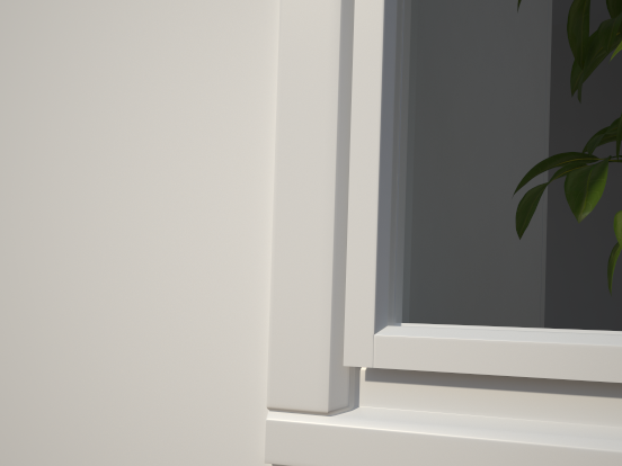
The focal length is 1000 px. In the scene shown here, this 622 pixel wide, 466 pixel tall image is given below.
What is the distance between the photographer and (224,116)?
62 centimetres

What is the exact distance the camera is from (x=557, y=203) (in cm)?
559

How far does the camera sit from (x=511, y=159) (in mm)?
1105

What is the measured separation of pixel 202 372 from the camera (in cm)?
61

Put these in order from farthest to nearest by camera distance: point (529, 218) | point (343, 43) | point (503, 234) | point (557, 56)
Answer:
point (557, 56) > point (503, 234) > point (529, 218) > point (343, 43)

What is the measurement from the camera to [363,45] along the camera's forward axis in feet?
1.87

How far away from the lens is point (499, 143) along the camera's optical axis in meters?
1.07

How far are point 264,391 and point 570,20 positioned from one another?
0.34m

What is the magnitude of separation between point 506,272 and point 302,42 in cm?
57

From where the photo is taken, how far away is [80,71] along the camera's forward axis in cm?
68

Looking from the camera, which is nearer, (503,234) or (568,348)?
(568,348)

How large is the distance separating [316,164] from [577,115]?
525cm

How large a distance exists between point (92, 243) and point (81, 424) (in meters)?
0.12

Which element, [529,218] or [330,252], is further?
[529,218]

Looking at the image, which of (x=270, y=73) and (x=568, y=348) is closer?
(x=568, y=348)

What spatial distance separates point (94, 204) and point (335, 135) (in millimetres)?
183

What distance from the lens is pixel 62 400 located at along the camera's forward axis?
0.66m

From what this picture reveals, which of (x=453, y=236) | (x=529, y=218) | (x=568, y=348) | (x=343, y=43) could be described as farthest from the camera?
(x=453, y=236)

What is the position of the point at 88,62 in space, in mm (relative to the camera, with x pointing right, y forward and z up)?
(-148, 674, 113)

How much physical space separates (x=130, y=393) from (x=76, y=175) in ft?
0.50

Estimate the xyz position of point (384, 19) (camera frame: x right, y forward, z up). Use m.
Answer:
(0.04, 0.57, 0.12)

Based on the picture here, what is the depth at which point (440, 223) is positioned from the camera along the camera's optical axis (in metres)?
0.91

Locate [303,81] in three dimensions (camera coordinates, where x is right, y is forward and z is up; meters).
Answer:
(0.00, 0.59, 0.09)
